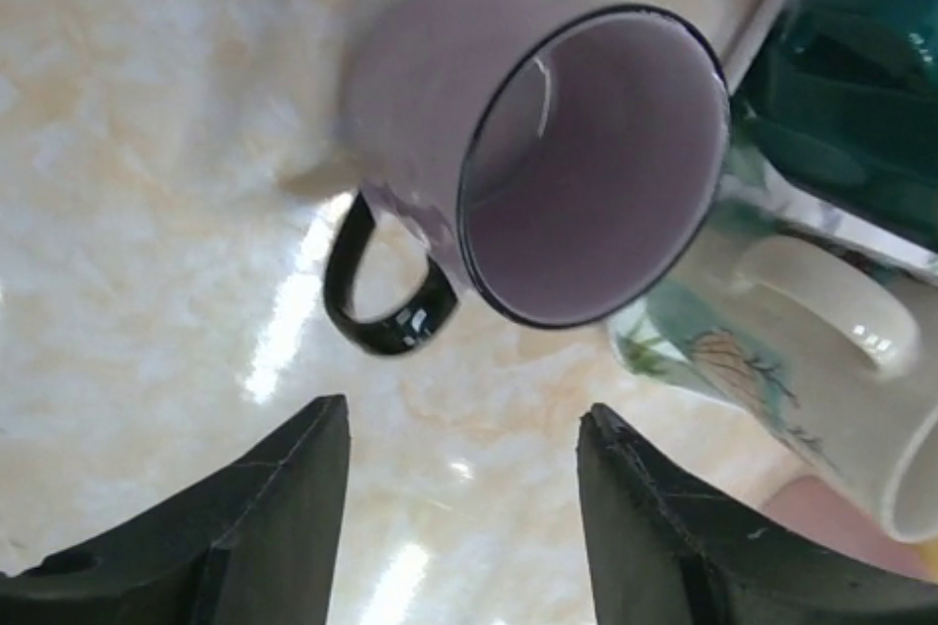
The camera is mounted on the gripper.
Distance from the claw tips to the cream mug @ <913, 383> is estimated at 7 inches.
